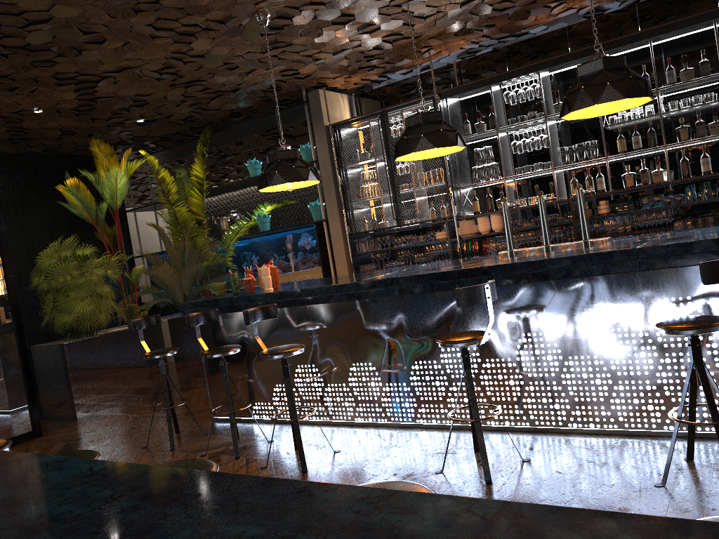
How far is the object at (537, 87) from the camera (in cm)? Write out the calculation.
Opposite edges: (537, 76), (539, 99)
True size: about 25.9 cm
Size in pixels = sqrt((539 - 537)^2 + (99 - 76)^2) = 23 px
Focal length: about 620 px
Distance from the camera = focal length * true size / size in pixels = 620 * 25.9 / 23 = 698.2 cm
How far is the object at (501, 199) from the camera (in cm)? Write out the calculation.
Opposite edges: (501, 186), (499, 209)
True size: about 27.4 cm
Size in pixels = sqrt((501 - 499)^2 + (209 - 186)^2) = 23 px
Distance from the camera = focal length * true size / size in pixels = 620 * 27.4 / 23 = 738.6 cm
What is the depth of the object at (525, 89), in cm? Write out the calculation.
Opposite edges: (525, 80), (525, 101)
True size: about 23.8 cm
Size in pixels = 101 - 80 = 21 px
Distance from the camera = focal length * true size / size in pixels = 620 * 23.8 / 21 = 702.7 cm
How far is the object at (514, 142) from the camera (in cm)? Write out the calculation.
Opposite edges: (515, 131), (515, 154)
True size: about 26.1 cm
Size in pixels = 154 - 131 = 23 px
Distance from the camera = focal length * true size / size in pixels = 620 * 26.1 / 23 = 703.6 cm
